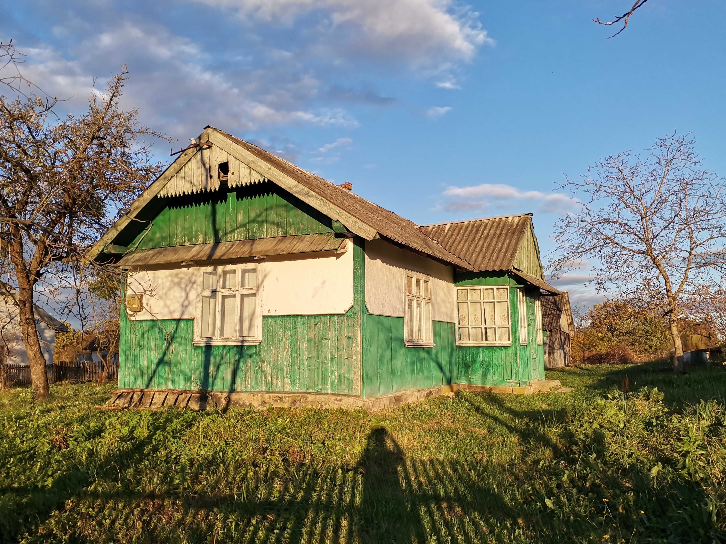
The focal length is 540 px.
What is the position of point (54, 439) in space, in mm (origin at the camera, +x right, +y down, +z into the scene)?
(-4450, 2422, 7596)

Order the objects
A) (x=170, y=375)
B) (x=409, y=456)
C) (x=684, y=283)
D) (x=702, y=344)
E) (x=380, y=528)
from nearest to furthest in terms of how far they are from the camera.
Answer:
(x=380, y=528)
(x=409, y=456)
(x=170, y=375)
(x=684, y=283)
(x=702, y=344)

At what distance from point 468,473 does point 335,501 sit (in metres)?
1.76

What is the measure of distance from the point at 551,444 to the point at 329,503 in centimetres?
324

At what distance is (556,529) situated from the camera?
4654 mm

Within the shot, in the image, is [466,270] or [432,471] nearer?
[432,471]

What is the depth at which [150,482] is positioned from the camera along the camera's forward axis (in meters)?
6.04

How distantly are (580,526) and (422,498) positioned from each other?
63.4 inches

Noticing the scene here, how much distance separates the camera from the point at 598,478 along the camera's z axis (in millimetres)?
5331

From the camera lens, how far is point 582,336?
40581 millimetres

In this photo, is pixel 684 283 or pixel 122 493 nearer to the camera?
pixel 122 493

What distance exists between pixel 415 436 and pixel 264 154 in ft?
22.9

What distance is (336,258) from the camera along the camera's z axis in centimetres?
1049

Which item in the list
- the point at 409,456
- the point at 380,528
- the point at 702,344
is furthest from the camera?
the point at 702,344

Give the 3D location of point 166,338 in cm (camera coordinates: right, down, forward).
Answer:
(-437, 148, 1186)

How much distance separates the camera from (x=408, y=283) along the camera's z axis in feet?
41.2

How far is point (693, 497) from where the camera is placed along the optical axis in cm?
448

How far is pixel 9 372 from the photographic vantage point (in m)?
23.5

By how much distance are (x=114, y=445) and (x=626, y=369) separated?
857 inches

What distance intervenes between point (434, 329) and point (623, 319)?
54.7ft

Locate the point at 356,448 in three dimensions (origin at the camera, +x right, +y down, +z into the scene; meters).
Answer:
(-0.09, 2.48, 7.46)

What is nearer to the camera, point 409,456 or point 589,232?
point 409,456

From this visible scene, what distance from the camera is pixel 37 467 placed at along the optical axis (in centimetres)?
652
